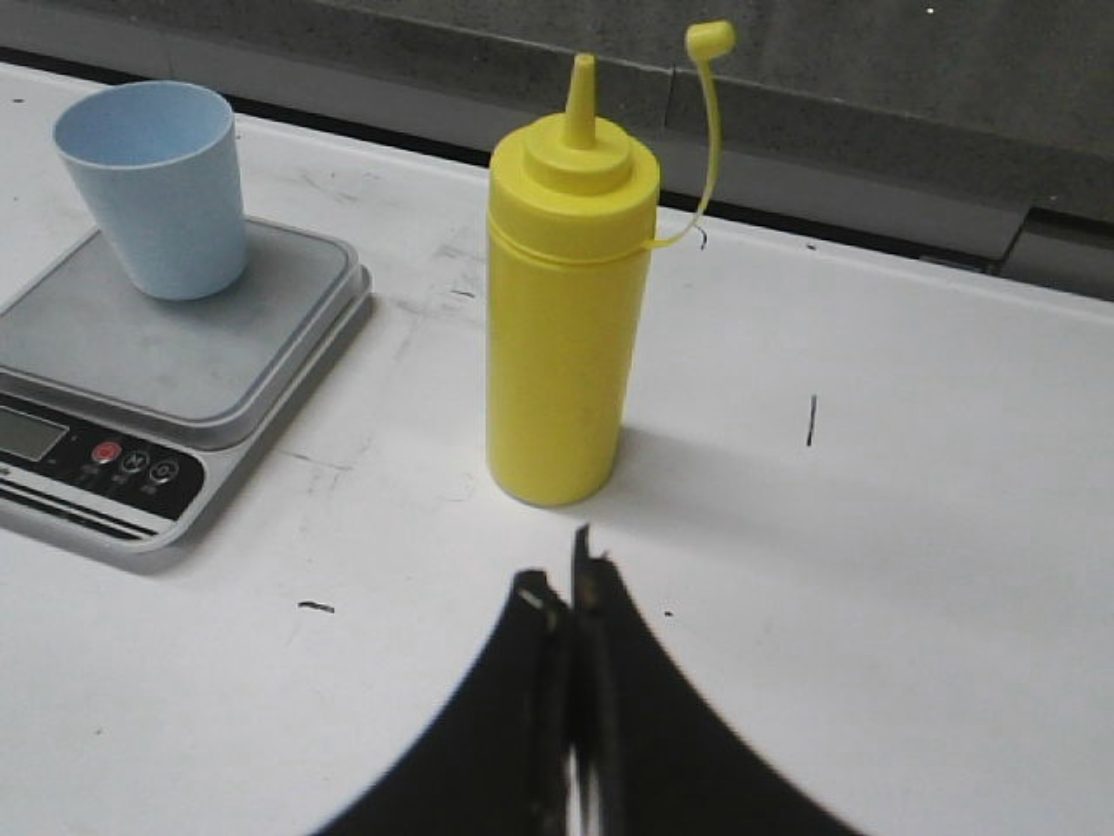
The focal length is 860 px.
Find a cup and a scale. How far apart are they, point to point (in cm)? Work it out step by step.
Cup: pixel (145, 147), depth ≈ 41.6 cm
Scale: pixel (141, 401), depth ≈ 38.4 cm
Difference in the image plane ≈ 12.3 cm
Depth difference = 41.6 − 38.4 = 3.2 cm
Total distance = √(difference in the image plane² + depth difference²) = √(12.3² + 3.2²) = 12.7 cm
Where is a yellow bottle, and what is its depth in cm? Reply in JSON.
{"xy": [575, 182], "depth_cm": 28.8}
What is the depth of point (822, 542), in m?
0.401
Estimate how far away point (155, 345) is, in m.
0.406
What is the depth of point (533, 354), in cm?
33.3
